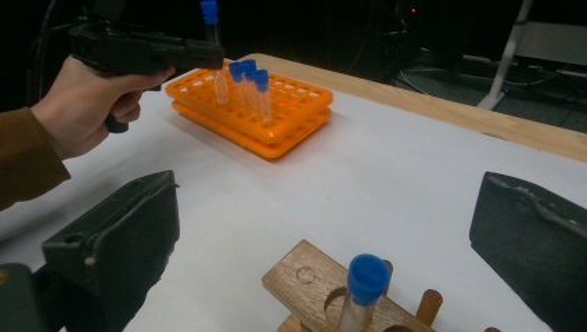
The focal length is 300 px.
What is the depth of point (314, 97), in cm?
39.2
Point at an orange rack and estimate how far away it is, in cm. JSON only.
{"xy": [301, 100], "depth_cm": 39.4}
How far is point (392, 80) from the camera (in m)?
1.86
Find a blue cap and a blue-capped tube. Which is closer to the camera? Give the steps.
Blue cap: pixel (370, 275), depth ≈ 12.2 cm
Blue-capped tube: pixel (220, 79), depth ≈ 36.9 cm
Depths: 12.2 < 36.9
Closer: blue cap
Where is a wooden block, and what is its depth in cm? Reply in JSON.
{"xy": [305, 280], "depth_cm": 16.1}
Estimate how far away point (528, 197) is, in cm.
6.8
